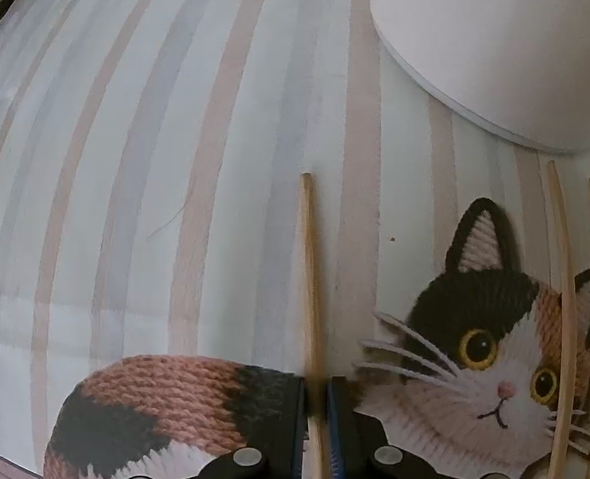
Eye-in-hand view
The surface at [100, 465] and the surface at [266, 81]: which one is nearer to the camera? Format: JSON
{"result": "surface at [100, 465]"}
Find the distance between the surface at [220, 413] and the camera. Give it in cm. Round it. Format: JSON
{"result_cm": 13}
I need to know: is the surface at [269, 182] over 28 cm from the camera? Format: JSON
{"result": false}
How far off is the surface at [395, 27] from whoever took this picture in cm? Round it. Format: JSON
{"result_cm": 14}
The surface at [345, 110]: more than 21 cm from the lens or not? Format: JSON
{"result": false}
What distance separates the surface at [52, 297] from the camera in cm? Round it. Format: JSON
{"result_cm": 14}
